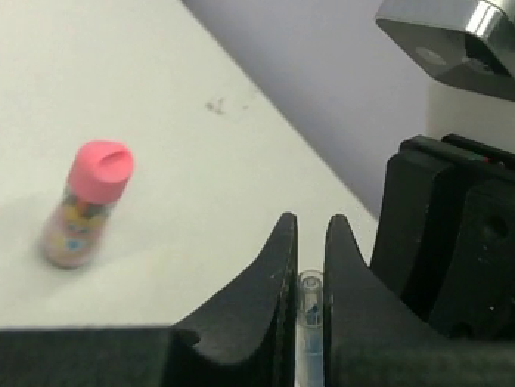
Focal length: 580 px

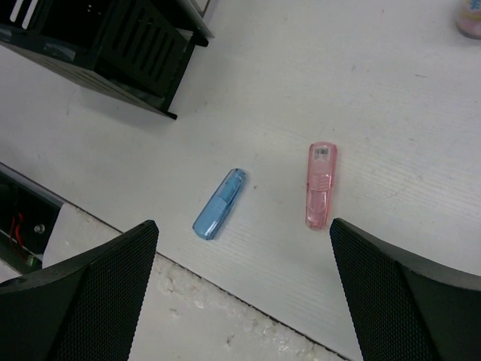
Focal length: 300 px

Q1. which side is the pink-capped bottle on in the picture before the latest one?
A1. left

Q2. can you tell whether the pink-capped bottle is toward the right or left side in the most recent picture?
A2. right

